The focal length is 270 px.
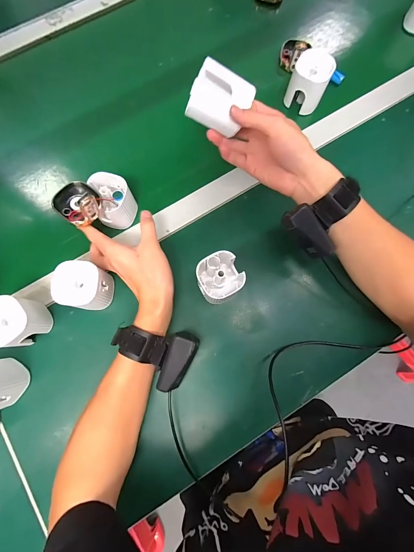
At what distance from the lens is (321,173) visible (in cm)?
30.6

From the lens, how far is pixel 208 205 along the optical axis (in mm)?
413

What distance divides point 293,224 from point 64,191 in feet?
0.95

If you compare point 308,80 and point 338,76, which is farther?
point 338,76

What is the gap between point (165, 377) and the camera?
0.31m

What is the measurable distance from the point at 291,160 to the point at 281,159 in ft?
0.04

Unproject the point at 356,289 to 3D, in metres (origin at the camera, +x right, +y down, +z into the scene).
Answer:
(0.202, 0.018, 0.364)

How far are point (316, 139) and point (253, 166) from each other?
176 mm

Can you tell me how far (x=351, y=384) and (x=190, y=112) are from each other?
48.18 inches

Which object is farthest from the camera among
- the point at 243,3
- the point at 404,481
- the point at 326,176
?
the point at 243,3

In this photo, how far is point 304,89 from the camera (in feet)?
1.38

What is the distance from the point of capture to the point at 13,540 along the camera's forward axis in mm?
366

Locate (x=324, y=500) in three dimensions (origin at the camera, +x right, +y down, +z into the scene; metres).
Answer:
(0.105, 0.202, 0.243)

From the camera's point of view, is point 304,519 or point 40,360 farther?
point 40,360

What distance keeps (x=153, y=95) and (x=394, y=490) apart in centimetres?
57.9

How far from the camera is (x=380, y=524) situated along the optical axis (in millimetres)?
200

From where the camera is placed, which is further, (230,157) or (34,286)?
(34,286)

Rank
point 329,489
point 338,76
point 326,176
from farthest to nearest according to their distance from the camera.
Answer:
point 338,76 > point 326,176 > point 329,489

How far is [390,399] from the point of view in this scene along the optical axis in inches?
41.96

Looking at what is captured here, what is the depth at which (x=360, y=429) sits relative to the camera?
0.32 m

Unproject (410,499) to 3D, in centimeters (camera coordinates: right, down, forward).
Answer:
(15.1, 16.6, 20.0)

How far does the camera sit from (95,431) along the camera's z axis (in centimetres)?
28.9

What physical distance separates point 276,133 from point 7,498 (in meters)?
0.60
